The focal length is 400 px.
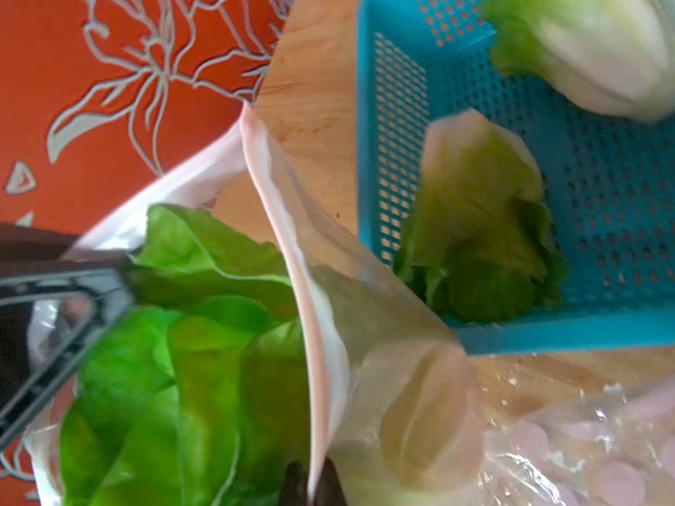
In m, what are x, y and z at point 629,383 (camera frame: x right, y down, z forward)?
(0.197, 0.083, 0.288)

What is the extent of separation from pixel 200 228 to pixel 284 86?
1.843 ft

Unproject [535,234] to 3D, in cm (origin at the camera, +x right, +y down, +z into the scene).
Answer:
(12.4, -1.1, 26.4)

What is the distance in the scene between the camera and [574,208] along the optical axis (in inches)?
13.36

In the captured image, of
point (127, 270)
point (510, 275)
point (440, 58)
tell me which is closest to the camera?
point (127, 270)

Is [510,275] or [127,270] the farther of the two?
[510,275]

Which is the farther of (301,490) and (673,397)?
(673,397)

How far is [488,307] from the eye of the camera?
0.285 meters

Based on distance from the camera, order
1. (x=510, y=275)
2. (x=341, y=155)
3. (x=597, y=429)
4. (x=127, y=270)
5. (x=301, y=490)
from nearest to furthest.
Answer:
(x=301, y=490)
(x=127, y=270)
(x=510, y=275)
(x=597, y=429)
(x=341, y=155)

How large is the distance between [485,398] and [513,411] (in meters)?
0.022

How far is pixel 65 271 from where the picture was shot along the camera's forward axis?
0.140 metres

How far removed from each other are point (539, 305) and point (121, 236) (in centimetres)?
26.5

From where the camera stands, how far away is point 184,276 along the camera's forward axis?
0.143 m

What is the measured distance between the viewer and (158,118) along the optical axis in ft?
2.062

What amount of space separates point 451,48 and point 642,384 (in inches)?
13.61

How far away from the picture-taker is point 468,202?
272mm

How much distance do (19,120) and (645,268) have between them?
68.7cm

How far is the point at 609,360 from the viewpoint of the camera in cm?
29.9

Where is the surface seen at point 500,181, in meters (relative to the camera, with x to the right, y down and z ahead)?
(0.105, -0.043, 0.270)

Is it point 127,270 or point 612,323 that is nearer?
point 127,270

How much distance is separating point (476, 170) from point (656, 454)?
20.4cm

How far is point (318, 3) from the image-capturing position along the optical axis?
2.148ft

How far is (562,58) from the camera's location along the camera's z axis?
1.017 feet
